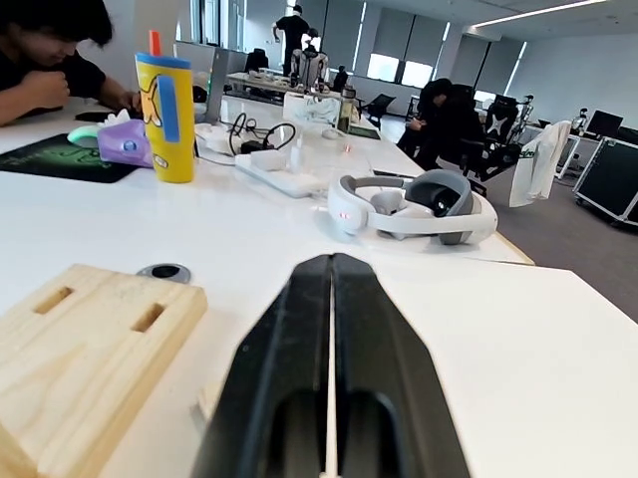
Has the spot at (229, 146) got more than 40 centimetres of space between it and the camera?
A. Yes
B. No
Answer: A.
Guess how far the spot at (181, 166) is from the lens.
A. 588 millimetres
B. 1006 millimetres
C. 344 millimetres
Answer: A.
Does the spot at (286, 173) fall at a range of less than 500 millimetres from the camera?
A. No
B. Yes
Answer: A.
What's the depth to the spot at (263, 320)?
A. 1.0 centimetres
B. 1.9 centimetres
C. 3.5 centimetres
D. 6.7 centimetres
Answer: D.
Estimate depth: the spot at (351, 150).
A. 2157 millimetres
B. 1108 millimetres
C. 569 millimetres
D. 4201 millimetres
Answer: B.
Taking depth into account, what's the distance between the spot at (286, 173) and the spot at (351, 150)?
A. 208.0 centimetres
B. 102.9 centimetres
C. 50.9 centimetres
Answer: C.
